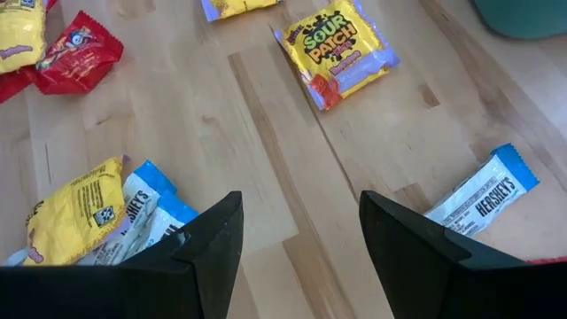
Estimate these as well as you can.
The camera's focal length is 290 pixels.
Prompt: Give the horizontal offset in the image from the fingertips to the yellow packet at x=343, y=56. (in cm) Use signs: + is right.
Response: +3.4

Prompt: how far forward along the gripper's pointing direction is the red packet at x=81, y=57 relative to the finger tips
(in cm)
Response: 15.7

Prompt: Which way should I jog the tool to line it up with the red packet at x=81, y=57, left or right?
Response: left

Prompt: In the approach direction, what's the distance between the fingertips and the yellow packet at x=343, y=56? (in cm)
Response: 12.8

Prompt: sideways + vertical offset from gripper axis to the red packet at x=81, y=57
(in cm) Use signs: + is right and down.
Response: -17.9, -5.1

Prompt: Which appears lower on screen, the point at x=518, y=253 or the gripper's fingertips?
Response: the point at x=518, y=253

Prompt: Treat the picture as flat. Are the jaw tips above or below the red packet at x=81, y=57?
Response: below

